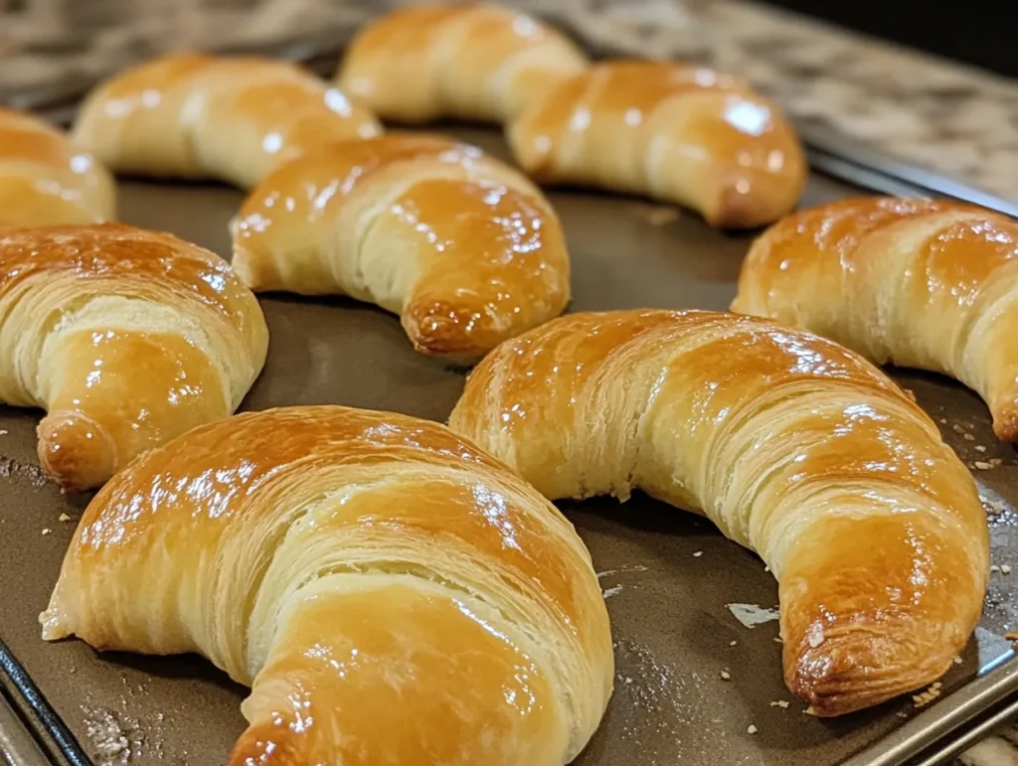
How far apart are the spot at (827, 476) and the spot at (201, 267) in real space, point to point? 187 millimetres or so.
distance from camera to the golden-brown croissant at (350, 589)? The depth is 360 millimetres.
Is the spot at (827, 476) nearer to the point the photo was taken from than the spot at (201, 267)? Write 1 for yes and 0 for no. 1
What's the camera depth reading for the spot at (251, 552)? Around 375 millimetres.
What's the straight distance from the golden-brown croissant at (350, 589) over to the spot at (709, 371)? I get 116 millimetres.
